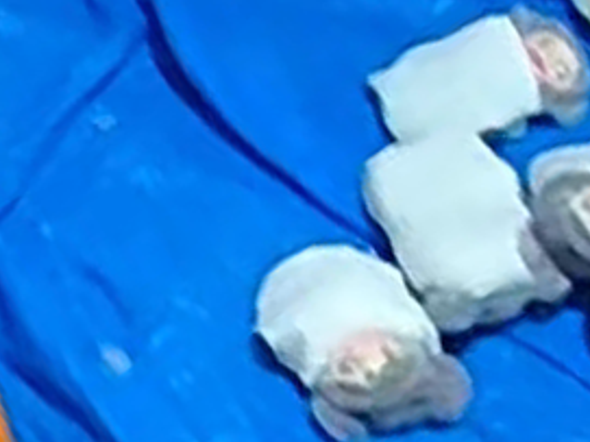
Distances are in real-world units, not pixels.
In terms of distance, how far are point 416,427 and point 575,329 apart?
0.150 m

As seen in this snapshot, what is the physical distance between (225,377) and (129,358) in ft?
0.274

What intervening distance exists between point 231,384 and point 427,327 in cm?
15.7

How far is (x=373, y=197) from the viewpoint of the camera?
1.321m

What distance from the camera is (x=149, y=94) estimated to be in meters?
1.467

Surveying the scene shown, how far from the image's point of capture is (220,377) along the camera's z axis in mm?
1239

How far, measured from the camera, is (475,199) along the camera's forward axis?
4.313 ft

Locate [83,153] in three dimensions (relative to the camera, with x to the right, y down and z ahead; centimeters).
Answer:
(-19.0, -6.1, 144.4)

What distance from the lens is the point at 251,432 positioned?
1207mm

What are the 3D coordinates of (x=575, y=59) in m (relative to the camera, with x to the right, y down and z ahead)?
(0.248, -0.143, 1.437)

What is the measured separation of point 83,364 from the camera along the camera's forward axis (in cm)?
122.3

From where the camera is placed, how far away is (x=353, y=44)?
1.493 m

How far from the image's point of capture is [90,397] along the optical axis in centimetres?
118.9

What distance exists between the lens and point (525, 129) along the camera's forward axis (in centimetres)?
139.8

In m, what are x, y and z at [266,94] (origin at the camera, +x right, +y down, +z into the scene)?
(-0.026, -0.115, 1.464)

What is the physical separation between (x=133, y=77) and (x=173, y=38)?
0.056 metres
